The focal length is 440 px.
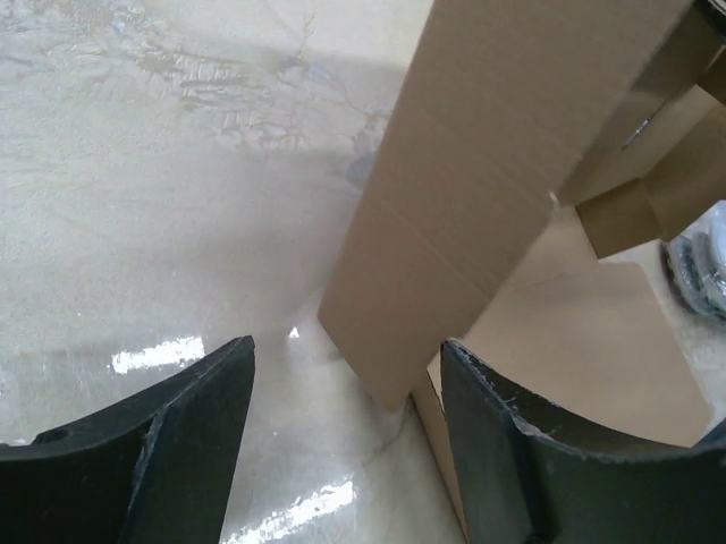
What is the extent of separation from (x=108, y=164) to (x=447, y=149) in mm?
164

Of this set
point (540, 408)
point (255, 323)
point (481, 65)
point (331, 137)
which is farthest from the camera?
point (331, 137)

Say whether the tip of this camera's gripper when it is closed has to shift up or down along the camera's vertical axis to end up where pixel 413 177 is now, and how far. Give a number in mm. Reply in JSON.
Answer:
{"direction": "up", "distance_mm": 58}

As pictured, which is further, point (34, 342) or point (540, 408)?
point (34, 342)

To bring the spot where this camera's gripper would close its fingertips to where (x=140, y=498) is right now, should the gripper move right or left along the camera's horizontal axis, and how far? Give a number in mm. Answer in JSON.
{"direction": "left", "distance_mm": 30}

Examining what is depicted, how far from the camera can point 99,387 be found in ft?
0.582

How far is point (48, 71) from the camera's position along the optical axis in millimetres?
207

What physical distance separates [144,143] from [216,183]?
0.038 metres

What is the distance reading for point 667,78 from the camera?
0.912 ft

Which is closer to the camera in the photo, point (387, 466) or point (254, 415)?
point (254, 415)

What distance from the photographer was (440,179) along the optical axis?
0.473 feet

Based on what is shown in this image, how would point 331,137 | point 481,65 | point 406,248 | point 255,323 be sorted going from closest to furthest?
point 481,65 < point 406,248 < point 255,323 < point 331,137

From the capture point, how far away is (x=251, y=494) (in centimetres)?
19.3

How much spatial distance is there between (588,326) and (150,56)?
36.1cm

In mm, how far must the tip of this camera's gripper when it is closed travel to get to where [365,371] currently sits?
60

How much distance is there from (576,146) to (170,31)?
24.1cm

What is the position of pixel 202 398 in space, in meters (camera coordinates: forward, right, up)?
(0.100, -0.038, -0.028)

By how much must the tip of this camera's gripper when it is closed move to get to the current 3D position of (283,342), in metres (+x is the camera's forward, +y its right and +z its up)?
(0.075, -0.036, -0.010)

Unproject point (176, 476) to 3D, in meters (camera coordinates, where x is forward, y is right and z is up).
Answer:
(0.087, -0.038, -0.040)

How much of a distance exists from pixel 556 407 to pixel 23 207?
214 millimetres

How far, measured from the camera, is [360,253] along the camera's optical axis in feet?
0.596

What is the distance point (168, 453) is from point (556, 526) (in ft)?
0.222

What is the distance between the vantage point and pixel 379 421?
0.237 meters

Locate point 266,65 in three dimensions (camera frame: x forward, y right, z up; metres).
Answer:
(0.278, -0.066, 0.133)

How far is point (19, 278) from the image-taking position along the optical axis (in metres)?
0.175

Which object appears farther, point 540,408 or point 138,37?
point 138,37

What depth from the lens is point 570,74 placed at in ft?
0.360
